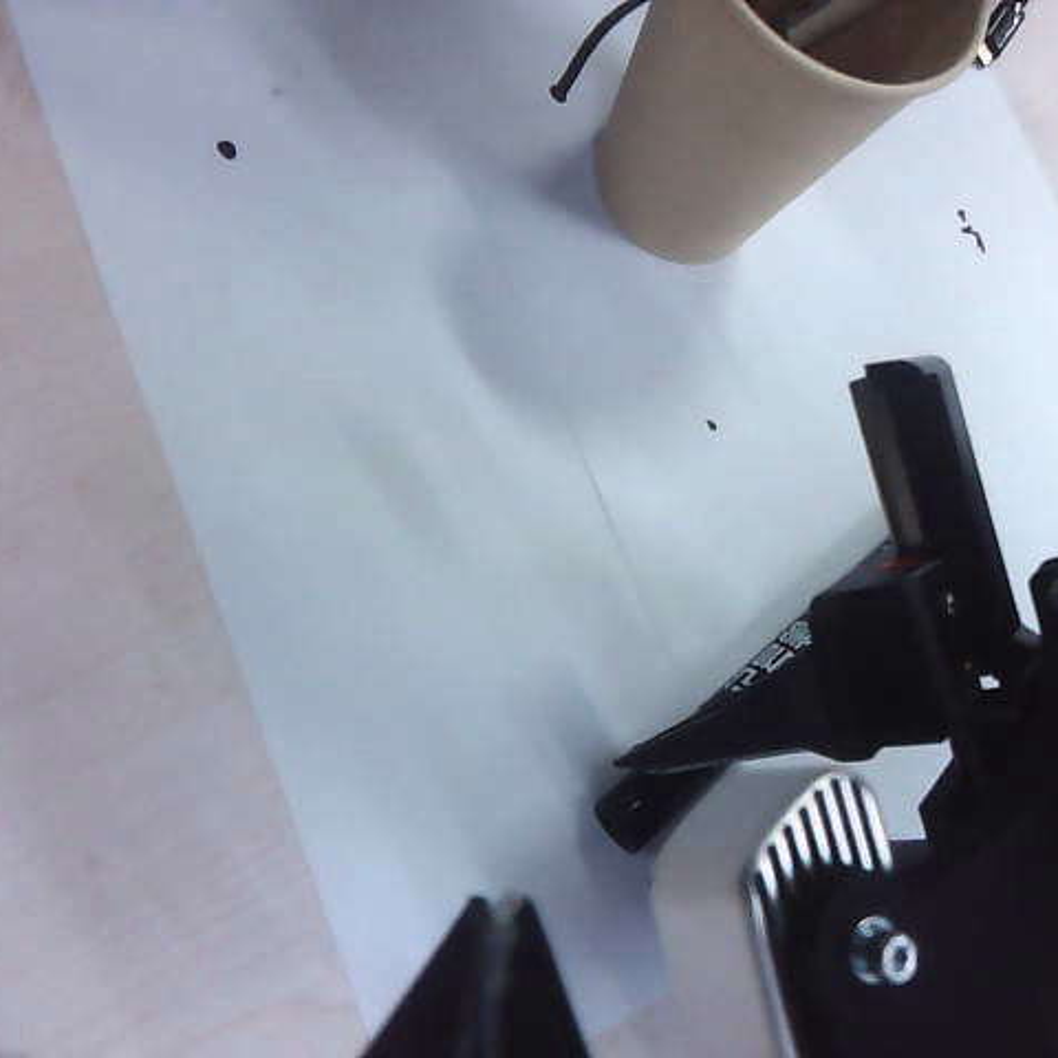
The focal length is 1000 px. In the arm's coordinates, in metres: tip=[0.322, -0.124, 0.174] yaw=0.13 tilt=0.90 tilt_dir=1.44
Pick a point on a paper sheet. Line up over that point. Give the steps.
Paper sheet: pixel (488, 545)
Spot straight below the gripper: (358, 907)
Gap right in the image ≈ 0.024 m
Gap up in the image ≈ 0.088 m
Image right, in the arm's axes = (cos(yaw), sin(yaw)) = (cos(0.13), sin(0.13)) = (0.992, 0.130)
Image up, in the arm's axes = (-sin(yaw), cos(yaw)) = (-0.130, 0.992)
Move = gap right · image right + gap up · image up = 0.024 · (0.992, 0.130) + 0.088 · (-0.130, 0.992) = (0.012, 0.090) m
Target = tip + move = (0.322, -0.124) + (0.012, 0.090) = (0.334, -0.034) m
Distance to move = √(0.012² + 0.090²) = 0.091 m
Lined up already (within 0.02 m)? 0.091 ≥ 0.02, so no
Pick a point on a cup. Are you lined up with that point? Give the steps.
Cup: pixel (732, 115)
Spot straight below the gripper: (358, 907)
Gap right in the image ≈ 0.059 m
Gap up in the image ≈ 0.171 m
Image right, in the arm's axes = (cos(yaw), sin(yaw)) = (cos(0.13), sin(0.13)) = (0.992, 0.130)
Image up, in the arm's axes = (-sin(yaw), cos(yaw)) = (-0.130, 0.992)
Move = gap right · image right + gap up · image up = 0.059 · (0.992, 0.130) + 0.171 · (-0.130, 0.992) = (0.036, 0.177) m
Target = tip + move = (0.322, -0.124) + (0.036, 0.177) = (0.358, 0.053) m
Distance to move = √(0.036² + 0.177²) = 0.181 m
Lined up (within 0.02 m)? 0.181 ≥ 0.02, so no
